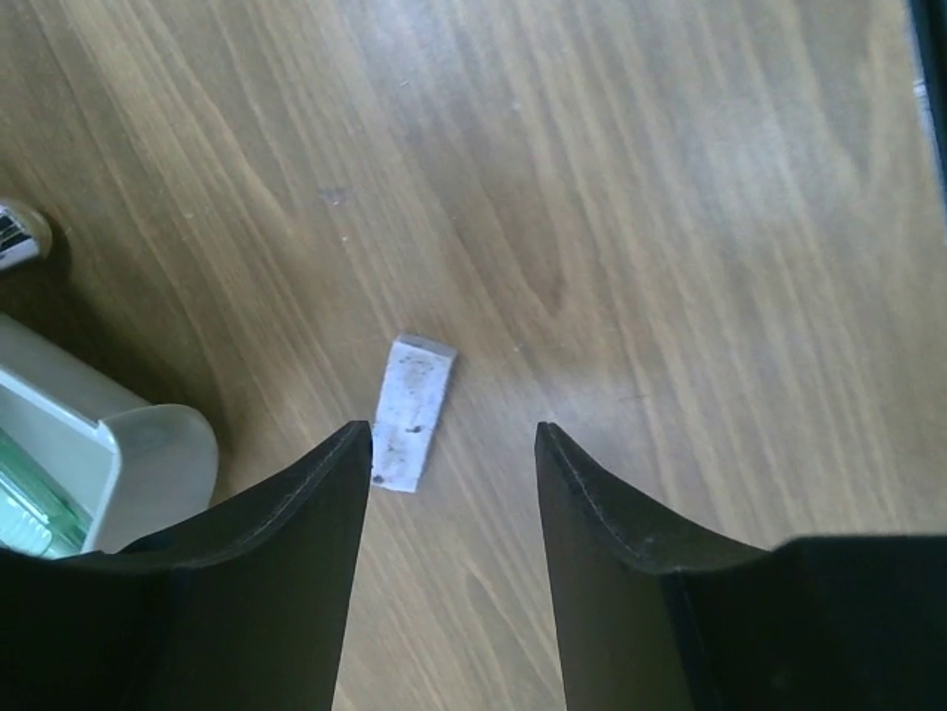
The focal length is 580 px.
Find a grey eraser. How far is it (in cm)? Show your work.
Pixel: (412, 409)
Edge pixels: (386, 489), (427, 339)
Apparent size = √((427 − 386)² + (489 − 339)²) = 156 px
True size ≈ 5.5 cm
Depth = focal length × true size / apparent size = 580 × 5.5 / 156 = 20.4 cm
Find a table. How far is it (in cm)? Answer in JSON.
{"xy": [694, 221], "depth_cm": 17.0}
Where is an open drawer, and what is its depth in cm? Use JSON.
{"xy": [139, 454], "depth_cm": 12.2}
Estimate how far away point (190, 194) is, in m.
0.193
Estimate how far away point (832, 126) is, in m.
0.157
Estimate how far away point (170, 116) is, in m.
0.185
